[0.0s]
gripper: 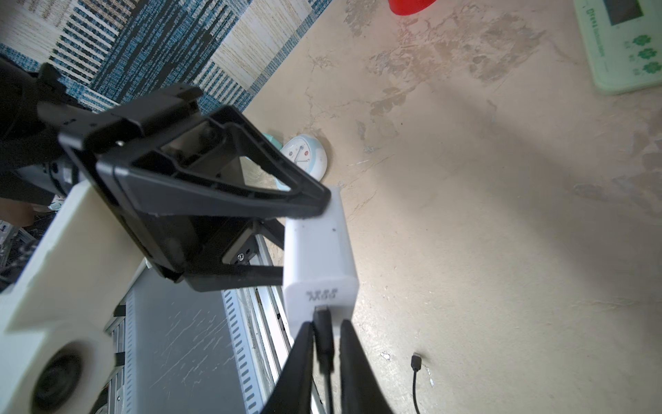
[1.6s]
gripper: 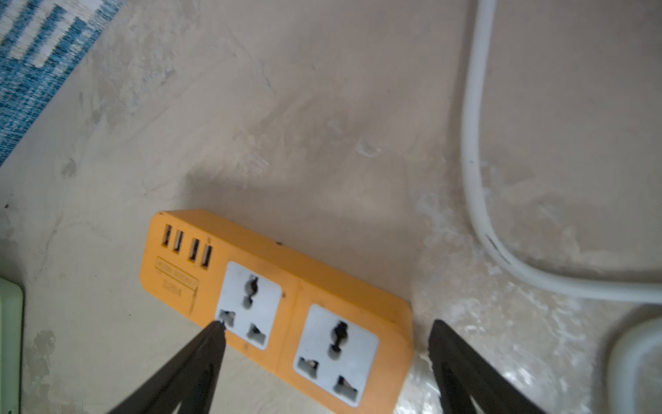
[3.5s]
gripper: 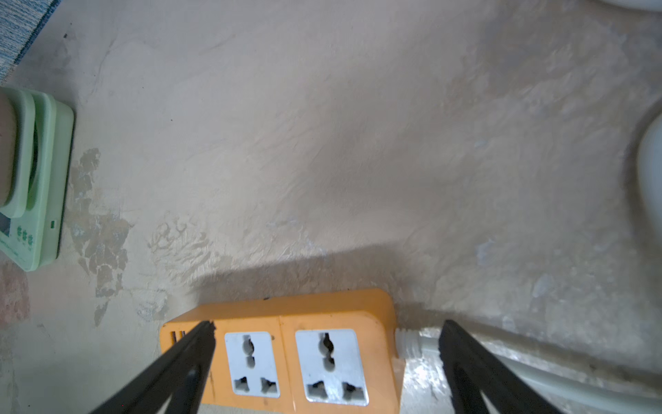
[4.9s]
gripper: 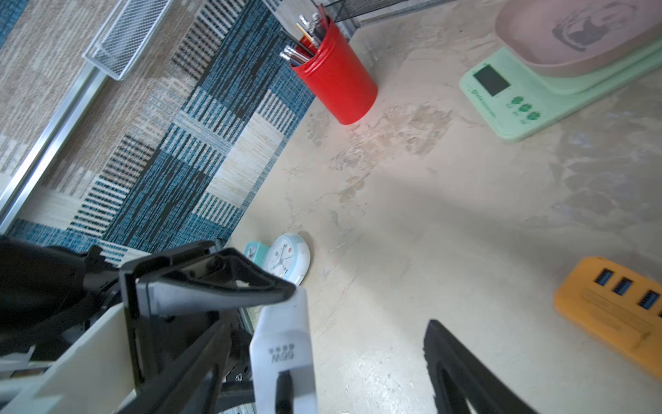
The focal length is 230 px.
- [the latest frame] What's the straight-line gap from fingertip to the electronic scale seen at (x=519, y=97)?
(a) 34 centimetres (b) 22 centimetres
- a
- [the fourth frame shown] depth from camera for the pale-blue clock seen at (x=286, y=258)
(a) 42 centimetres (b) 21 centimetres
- a
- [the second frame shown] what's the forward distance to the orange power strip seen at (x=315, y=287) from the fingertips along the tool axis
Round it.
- 2 centimetres
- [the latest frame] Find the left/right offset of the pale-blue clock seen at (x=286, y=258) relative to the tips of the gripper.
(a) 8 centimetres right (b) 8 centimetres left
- b
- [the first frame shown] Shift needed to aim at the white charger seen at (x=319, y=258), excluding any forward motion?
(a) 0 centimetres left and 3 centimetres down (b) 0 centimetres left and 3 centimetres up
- b
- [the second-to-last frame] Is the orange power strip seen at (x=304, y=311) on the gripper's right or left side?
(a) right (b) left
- b
